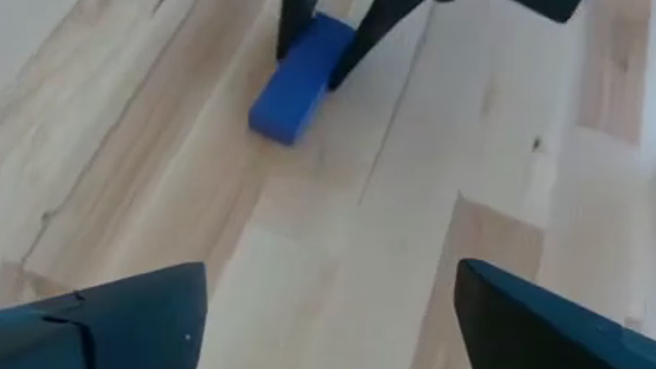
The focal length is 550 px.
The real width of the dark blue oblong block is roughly 2.6 cm.
